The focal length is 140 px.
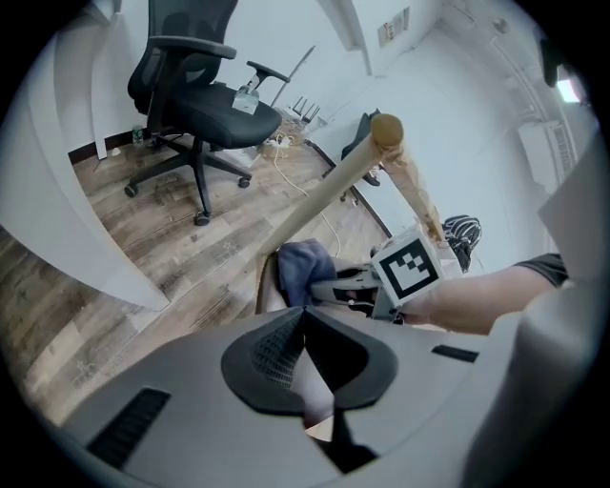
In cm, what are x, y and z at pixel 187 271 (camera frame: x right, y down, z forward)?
(-45.6, 12.3, 47.3)

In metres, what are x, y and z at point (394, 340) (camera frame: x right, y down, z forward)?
(0.043, 0.047, 0.053)

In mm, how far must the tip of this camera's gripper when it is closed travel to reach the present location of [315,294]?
119

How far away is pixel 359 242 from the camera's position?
1.510 m

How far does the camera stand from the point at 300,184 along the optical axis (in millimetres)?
1313

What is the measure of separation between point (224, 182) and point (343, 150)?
1.548m

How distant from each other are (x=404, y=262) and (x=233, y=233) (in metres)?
0.715

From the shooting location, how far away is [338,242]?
123.6cm

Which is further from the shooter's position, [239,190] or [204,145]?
[239,190]

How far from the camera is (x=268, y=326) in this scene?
7.5cm

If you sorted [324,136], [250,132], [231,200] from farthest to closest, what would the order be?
[324,136], [231,200], [250,132]

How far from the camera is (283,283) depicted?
0.231 metres

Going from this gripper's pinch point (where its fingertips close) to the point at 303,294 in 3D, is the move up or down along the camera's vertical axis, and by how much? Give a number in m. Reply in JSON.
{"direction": "down", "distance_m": 0.037}

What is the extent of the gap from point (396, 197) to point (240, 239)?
231.1 centimetres

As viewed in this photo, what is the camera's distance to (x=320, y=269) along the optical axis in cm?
23.5

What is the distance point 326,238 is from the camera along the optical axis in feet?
3.770

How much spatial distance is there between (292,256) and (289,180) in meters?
1.153

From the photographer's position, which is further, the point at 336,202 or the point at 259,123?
the point at 336,202

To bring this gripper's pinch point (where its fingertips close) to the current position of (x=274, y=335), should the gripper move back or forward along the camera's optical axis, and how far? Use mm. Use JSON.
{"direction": "back", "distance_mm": 39}

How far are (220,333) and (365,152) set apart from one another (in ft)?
0.593

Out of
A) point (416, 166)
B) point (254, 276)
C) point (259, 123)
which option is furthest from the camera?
point (254, 276)

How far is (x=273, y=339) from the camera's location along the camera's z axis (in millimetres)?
70

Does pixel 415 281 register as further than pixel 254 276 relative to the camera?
No

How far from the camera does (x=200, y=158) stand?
562 mm

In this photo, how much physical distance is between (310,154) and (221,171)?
151.3 cm

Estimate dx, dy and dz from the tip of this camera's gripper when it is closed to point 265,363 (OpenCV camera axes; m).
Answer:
(-0.028, 0.014, -0.047)

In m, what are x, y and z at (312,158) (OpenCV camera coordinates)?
(0.134, -1.157, 1.877)
